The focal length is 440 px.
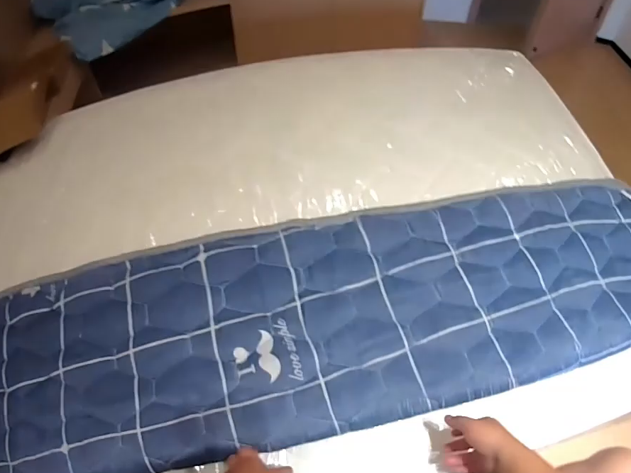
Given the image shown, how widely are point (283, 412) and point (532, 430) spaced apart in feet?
1.737

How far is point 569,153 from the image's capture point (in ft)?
3.224

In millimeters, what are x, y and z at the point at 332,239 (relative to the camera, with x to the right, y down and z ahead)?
(31, 5, 810)

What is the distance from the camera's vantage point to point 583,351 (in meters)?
0.669

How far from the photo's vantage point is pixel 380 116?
1032mm

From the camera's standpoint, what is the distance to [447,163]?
0.957m

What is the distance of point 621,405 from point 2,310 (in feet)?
4.293

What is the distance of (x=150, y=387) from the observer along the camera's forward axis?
0.656 m

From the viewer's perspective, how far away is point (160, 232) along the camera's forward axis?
87.9cm

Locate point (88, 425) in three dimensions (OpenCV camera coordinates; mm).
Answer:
(-386, 284, 602)

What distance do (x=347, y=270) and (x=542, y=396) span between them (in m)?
0.490

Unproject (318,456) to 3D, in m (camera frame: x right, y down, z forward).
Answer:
(0.000, 0.343, 0.626)

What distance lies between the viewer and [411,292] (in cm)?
75.3

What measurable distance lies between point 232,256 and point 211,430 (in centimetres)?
31.4

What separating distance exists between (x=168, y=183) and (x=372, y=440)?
0.682 metres

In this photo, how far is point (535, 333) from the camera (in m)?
0.690

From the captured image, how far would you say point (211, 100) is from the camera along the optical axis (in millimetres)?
1076
